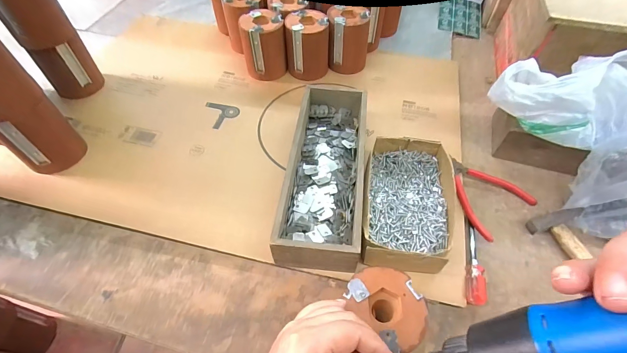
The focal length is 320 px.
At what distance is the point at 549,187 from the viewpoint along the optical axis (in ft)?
1.588

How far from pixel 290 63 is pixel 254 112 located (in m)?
0.128

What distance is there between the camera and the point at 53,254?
1.382 feet

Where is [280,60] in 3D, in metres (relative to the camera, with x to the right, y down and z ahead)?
(-0.062, -0.220, 0.603)

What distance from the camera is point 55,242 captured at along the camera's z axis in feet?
1.417

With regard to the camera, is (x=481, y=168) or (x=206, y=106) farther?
(x=206, y=106)

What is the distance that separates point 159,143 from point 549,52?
0.614 meters

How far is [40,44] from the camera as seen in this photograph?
48.9 centimetres

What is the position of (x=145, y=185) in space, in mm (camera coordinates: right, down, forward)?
(-249, 14, 478)

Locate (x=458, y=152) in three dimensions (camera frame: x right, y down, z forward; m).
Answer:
(0.235, -0.038, 0.505)

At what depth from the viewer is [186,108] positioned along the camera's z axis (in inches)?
22.22

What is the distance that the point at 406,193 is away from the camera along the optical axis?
437mm

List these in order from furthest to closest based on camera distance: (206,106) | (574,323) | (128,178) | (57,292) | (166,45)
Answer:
(166,45) → (206,106) → (128,178) → (57,292) → (574,323)

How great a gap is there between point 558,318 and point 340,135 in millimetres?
400

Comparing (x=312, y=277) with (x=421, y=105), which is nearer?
(x=312, y=277)

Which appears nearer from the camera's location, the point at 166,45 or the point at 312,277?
the point at 312,277

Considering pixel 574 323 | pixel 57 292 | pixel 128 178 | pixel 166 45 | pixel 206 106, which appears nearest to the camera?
pixel 574 323

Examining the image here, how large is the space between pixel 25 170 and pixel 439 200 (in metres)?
0.586

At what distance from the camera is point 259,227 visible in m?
0.441

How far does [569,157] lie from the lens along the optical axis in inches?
17.75

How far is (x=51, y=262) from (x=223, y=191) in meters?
0.227

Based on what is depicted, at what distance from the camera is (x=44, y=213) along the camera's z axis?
0.453 meters

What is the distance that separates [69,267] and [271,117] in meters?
0.354
